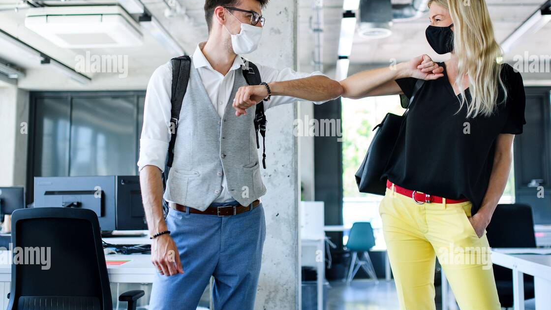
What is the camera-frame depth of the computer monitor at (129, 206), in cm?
338.3
